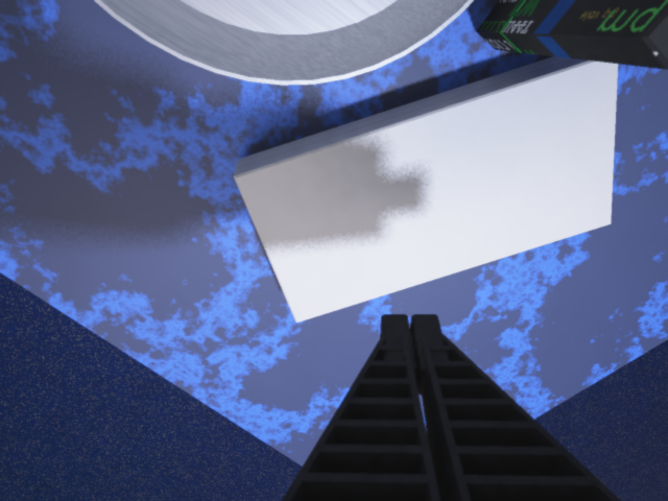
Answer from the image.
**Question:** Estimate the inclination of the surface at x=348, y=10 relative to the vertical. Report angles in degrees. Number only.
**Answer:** 90

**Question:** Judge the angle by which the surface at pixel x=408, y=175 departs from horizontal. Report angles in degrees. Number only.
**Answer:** 0

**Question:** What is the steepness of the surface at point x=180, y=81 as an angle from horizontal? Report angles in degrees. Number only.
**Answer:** 0

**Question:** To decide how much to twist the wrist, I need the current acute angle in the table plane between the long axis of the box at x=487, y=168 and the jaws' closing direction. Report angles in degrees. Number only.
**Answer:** 15

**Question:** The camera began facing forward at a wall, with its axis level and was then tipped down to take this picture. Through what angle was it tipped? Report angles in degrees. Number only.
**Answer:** 61

